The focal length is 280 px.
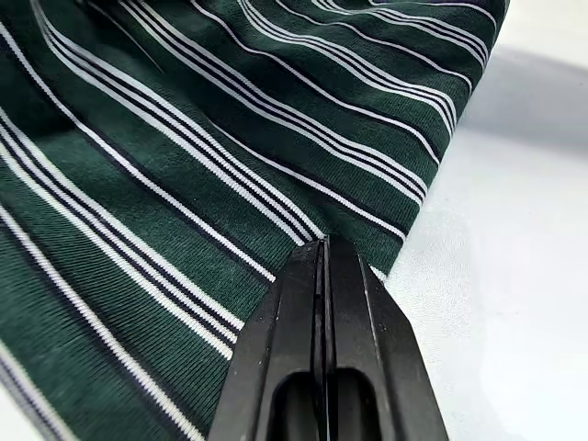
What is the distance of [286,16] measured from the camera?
0.505ft

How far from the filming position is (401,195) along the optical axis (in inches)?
4.21

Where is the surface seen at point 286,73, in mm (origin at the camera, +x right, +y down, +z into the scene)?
(-5, -74, 127)

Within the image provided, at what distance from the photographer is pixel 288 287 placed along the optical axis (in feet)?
0.224

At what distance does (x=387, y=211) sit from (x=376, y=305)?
0.172ft

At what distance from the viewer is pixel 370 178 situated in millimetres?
108

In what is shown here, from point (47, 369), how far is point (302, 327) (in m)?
0.068

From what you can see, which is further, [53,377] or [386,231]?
[386,231]

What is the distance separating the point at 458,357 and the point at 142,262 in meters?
0.108

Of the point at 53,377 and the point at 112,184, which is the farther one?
the point at 112,184

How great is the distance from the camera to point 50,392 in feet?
0.226

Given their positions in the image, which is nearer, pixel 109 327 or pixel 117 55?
pixel 109 327

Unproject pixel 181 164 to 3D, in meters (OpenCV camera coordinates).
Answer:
(-0.042, -0.026, 0.101)

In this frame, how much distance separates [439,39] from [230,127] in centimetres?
11.0

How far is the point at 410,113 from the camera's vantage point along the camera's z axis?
0.119m

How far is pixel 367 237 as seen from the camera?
104 mm

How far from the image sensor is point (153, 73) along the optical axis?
11.6 cm

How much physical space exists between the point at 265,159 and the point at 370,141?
0.044 meters

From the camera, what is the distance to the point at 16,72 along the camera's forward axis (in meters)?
0.104

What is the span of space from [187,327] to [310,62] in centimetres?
12.5

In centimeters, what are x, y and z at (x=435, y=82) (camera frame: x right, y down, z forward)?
(6.3, -7.1, 12.8)
